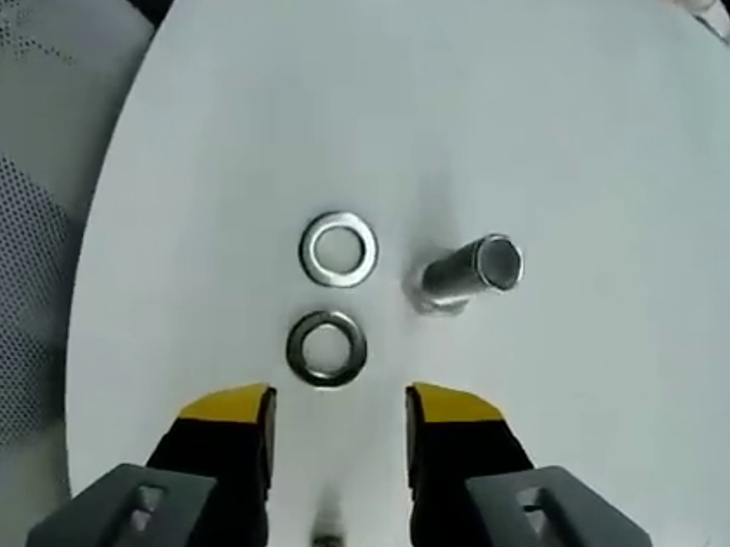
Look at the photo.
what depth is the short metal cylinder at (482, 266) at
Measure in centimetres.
Close to 10.2 centimetres.
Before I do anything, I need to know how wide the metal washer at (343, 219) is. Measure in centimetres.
Roughly 3.6 centimetres.
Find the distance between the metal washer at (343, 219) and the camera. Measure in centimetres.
That's 17.3 centimetres.
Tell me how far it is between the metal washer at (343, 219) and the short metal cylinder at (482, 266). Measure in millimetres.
~82 millimetres
